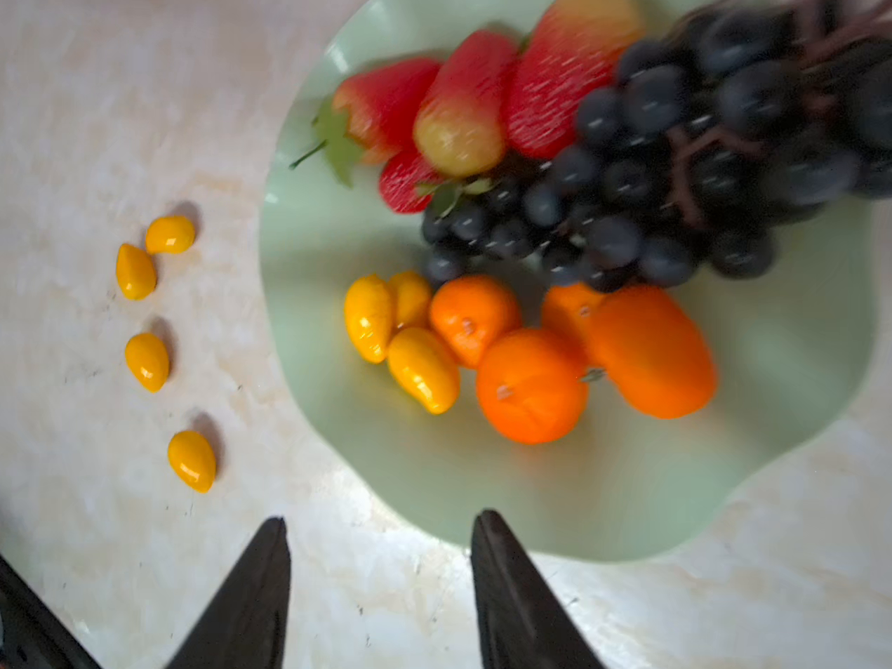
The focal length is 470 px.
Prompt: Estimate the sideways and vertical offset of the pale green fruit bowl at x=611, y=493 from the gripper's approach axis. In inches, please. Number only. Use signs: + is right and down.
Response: (3.3, 2.1)

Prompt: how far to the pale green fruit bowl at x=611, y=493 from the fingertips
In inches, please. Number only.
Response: 4.4

